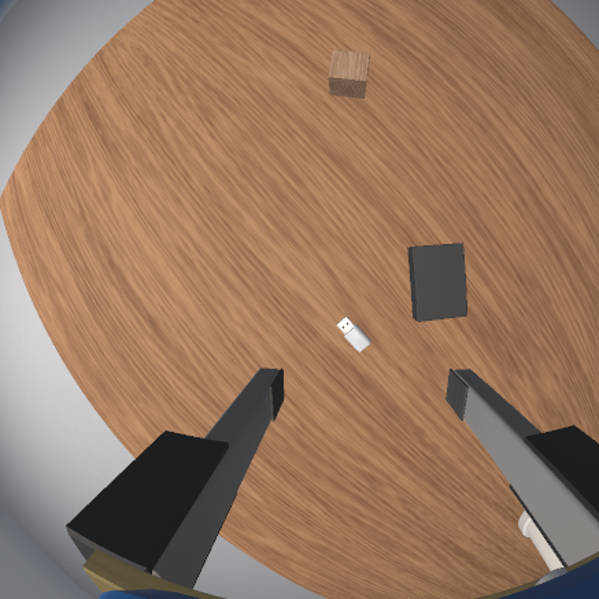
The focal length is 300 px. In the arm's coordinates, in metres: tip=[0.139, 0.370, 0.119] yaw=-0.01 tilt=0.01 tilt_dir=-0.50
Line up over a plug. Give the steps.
Plug: at (354, 333)
Going straight down, the gripper lands at: (357, 329)
Error right in the picture ~ -0.003 m
Error up in the picture ~ -0.003 m
Picture right, in the arm's axes = (cos(yaw), sin(yaw)) = (cos(-0.01), sin(-0.01)) = (1.000, -0.010)
Picture up, in the arm's axes = (-sin(yaw), cos(yaw)) = (0.010, 1.000)
Move = error right * picture right + error up * picture up = -0.003 * (1.000, -0.010) + (-0.003) * (0.010, 1.000) = (-0.003, -0.003) m
Target = tip + move = (0.139, 0.370) + (-0.003, -0.003) = (0.136, 0.367) m
Length of the move = sqrt((-0.003)**2 + (-0.003)**2) = 0.004 m
Already lined up (within 0.02 m)? 0.004 < 0.02, so yes
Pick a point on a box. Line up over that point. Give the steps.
Box: at (437, 281)
Going straight down, the gripper lands at: (357, 329)
Error right in the picture ~ 0.069 m
Error up in the picture ~ 0.046 m
Picture right, in the arm's axes = (cos(yaw), sin(yaw)) = (cos(-0.01), sin(-0.01)) = (1.000, -0.010)
Picture up, in the arm's axes = (-sin(yaw), cos(yaw)) = (0.010, 1.000)
Move = error right * picture right + error up * picture up = 0.069 * (1.000, -0.010) + 0.046 * (0.010, 1.000) = (0.069, 0.045) m
Target = tip + move = (0.139, 0.370) + (0.069, 0.045) = (0.208, 0.415) m
Length of the move = sqrt(0.069**2 + 0.045**2) = 0.082 m
Already lined up (within 0.02 m)? 0.082 >= 0.02, so no
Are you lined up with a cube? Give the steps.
Cube: at (348, 74)
Going straight down, the gripper lands at: (357, 329)
Error right in the picture ~ -0.011 m
Error up in the picture ~ 0.232 m
Picture right, in the arm's axes = (cos(yaw), sin(yaw)) = (cos(-0.01), sin(-0.01)) = (1.000, -0.010)
Picture up, in the arm's axes = (-sin(yaw), cos(yaw)) = (0.010, 1.000)
Move = error right * picture right + error up * picture up = -0.011 * (1.000, -0.010) + 0.232 * (0.010, 1.000) = (-0.009, 0.232) m
Target = tip + move = (0.139, 0.370) + (-0.009, 0.232) = (0.130, 0.602) m
Length of the move = sqrt((-0.009)**2 + 0.232**2) = 0.232 m
Lined up (within 0.02 m)? 0.232 >= 0.02, so no
